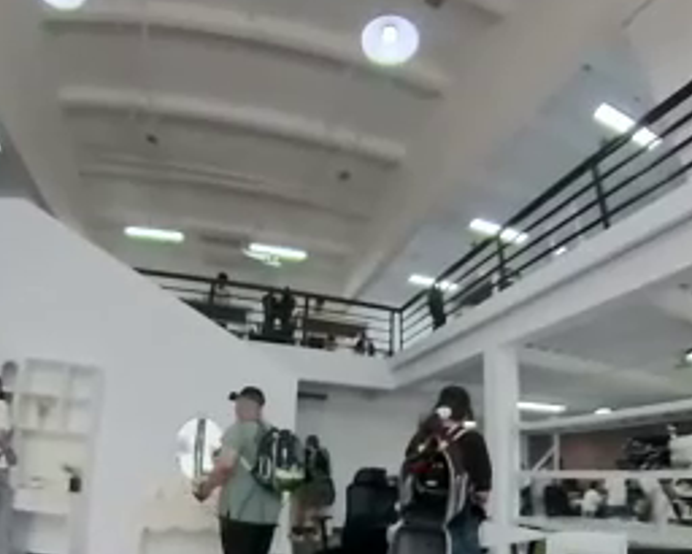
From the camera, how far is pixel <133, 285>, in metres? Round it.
3.64 m

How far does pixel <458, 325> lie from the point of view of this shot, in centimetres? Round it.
422 cm

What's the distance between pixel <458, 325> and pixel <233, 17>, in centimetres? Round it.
438 cm

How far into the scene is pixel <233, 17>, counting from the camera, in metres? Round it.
4.63 m

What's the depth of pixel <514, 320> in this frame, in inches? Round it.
142 in

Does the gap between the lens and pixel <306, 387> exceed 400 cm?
Yes

